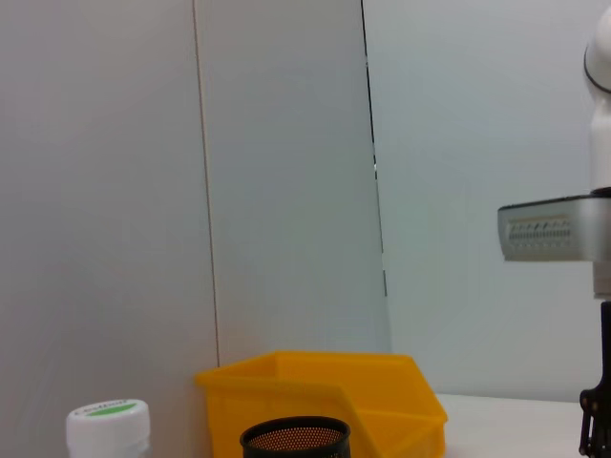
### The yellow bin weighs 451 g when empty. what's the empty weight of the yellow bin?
The yellow bin weighs 451 g empty.

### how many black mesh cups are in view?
Just one

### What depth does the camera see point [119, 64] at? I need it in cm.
about 58.7 centimetres

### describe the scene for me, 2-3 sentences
A yellow plastic bin sits on a white surface in front of plain light grey panels. A black mesh cup and a white-capped item are in the foreground, cut off by the bottom of the frame. On the right edge there's part of a white and grey device with a black part below it.

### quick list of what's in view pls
yellow bin, black mesh cup, white cap, grey-white device, light grey panels

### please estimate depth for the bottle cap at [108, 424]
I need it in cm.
about 24.2 centimetres

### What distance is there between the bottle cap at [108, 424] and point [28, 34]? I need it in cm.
about 39.9 centimetres

